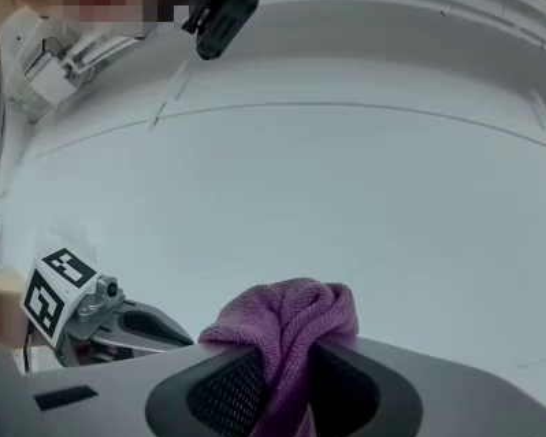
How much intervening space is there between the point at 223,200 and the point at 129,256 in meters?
0.538

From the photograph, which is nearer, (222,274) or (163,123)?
(222,274)

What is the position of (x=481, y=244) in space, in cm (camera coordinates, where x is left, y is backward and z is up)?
(-76.8, -54.4, -9.3)

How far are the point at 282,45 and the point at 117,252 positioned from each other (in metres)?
1.545

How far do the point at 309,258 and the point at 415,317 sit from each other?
0.414m

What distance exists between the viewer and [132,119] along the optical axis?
1221mm

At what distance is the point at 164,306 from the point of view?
760 mm

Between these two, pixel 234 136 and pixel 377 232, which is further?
pixel 234 136

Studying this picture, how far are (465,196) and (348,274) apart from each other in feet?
1.896

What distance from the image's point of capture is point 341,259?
0.666 meters

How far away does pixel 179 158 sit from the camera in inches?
38.45

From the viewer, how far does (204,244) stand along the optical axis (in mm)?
799

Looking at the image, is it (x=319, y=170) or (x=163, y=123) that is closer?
(x=319, y=170)

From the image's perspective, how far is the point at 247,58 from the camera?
116.5 cm

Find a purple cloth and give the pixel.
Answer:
(288, 317)

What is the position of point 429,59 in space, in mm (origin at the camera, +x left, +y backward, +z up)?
(-928, -882, 1003)

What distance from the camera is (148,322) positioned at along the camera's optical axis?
23.6 cm

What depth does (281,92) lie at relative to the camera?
3.167 feet
